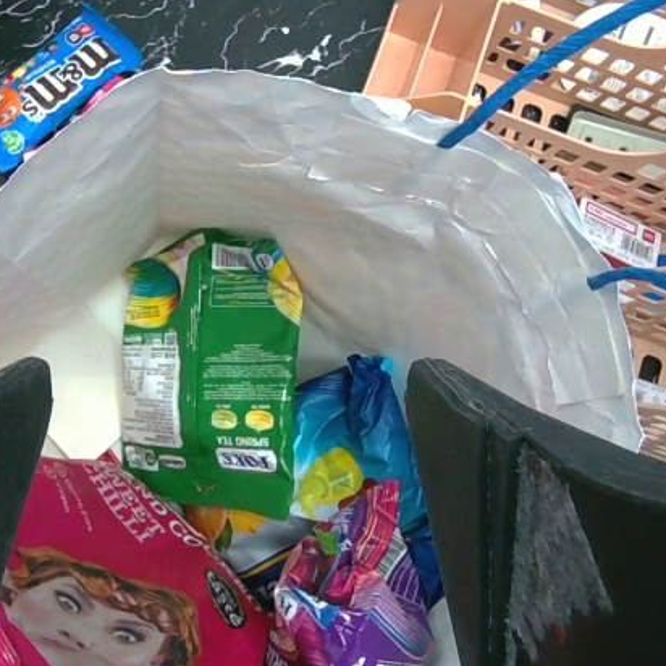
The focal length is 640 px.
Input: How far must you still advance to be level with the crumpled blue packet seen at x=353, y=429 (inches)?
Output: 3.6 inches
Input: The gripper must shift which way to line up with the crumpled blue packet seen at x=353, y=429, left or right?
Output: right
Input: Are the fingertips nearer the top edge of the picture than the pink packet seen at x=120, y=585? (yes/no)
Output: yes
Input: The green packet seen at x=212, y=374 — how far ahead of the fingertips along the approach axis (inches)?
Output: 5.1 inches
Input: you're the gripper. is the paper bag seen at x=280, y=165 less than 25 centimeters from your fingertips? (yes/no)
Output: yes
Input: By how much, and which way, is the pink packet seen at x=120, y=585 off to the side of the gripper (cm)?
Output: left: 5.5 centimeters
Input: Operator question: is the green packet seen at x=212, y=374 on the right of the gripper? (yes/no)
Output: no
